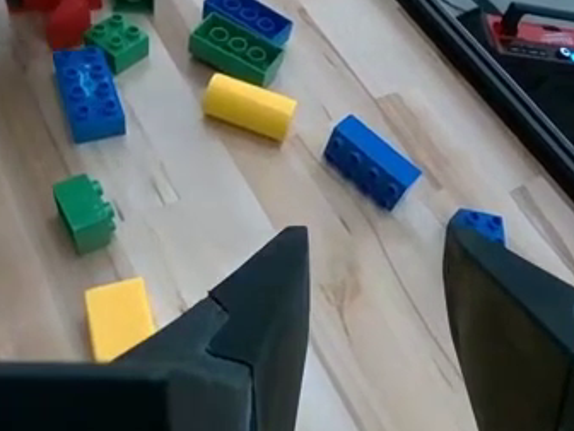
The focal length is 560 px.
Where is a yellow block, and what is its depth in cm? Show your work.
Location: (246, 105)
Edge pixels: (207, 92), (289, 121)
Size in the image = √((289 − 207)² + (121 − 92)²) = 87 px
Real size ≈ 5.9 cm
Depth = focal length × real size / size in the image = 560 × 5.9 / 87 = 38.0 cm
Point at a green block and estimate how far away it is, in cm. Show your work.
Location: (228, 48)
Edge pixels: (195, 30), (275, 72)
Size in the image = √((275 − 195)² + (72 − 30)²) = 90 px
Real size ≈ 7.1 cm
Depth = focal length × real size / size in the image = 560 × 7.1 / 90 = 44.2 cm
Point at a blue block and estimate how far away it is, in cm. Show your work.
Location: (359, 154)
Edge pixels: (331, 132), (404, 191)
Size in the image = √((404 − 331)² + (191 − 132)²) = 94 px
Real size ≈ 6.3 cm
Depth = focal length × real size / size in the image = 560 × 6.3 / 94 = 37.5 cm
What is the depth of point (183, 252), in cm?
33.2
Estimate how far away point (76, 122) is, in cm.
34.4
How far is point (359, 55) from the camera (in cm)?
47.3
